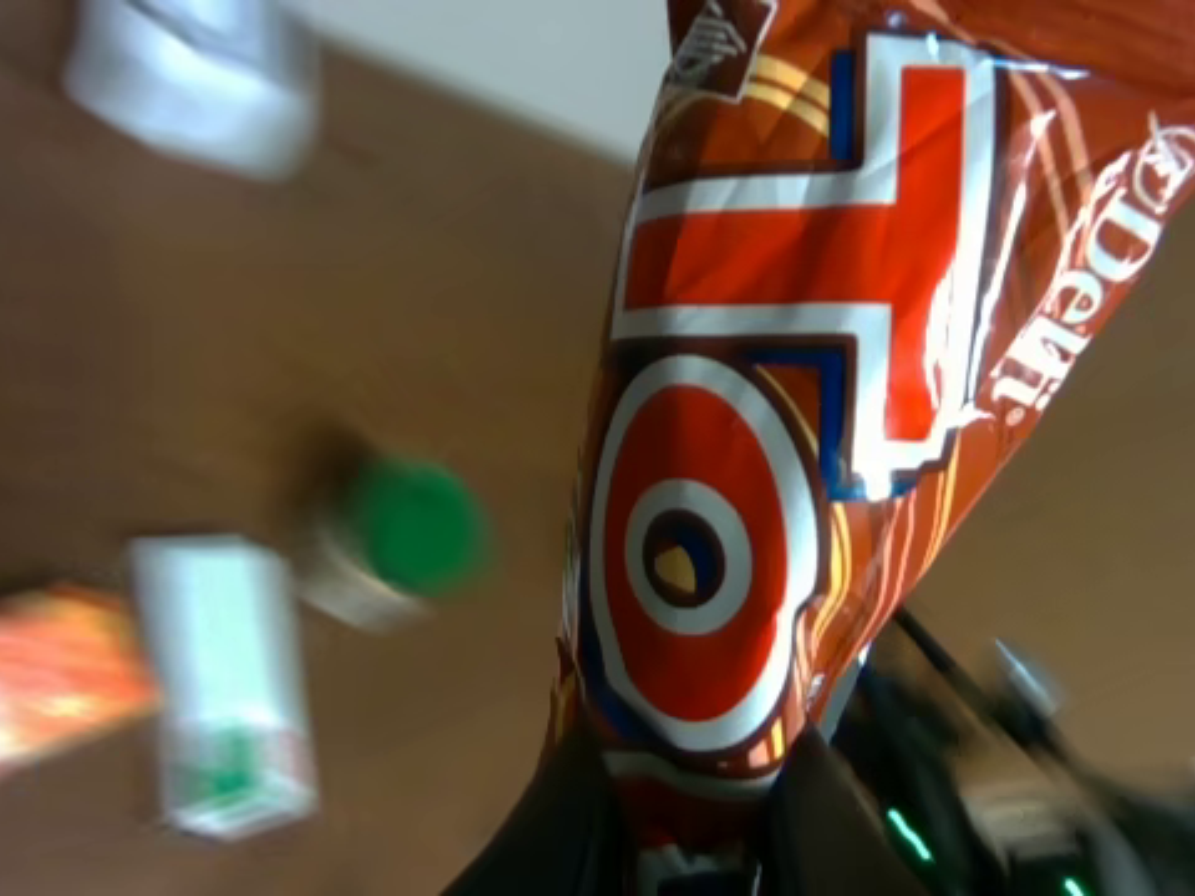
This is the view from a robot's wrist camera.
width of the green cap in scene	7.6 centimetres.
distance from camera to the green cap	41.2 centimetres.
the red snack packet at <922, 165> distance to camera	7.7 centimetres.
